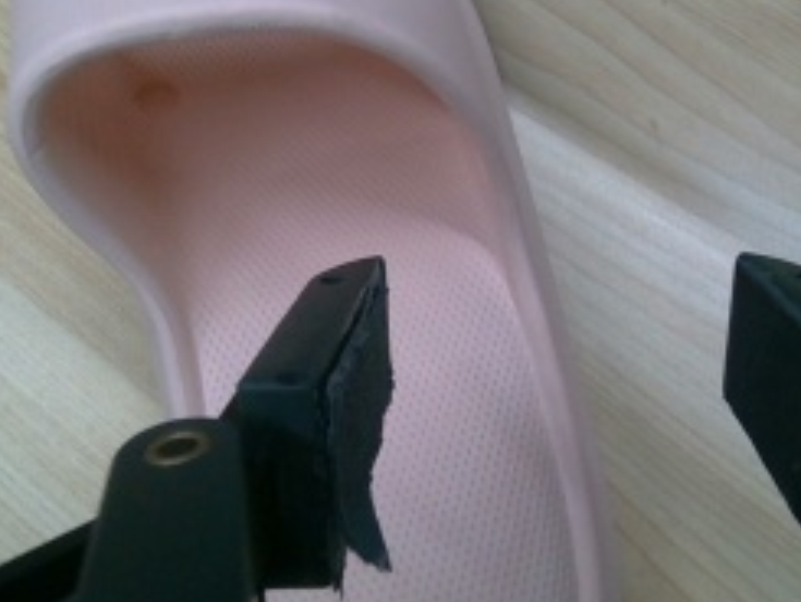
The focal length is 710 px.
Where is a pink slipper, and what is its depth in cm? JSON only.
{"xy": [259, 116], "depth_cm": 17.9}
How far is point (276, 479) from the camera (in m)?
0.070
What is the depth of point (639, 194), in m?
0.196
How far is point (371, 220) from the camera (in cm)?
16.5
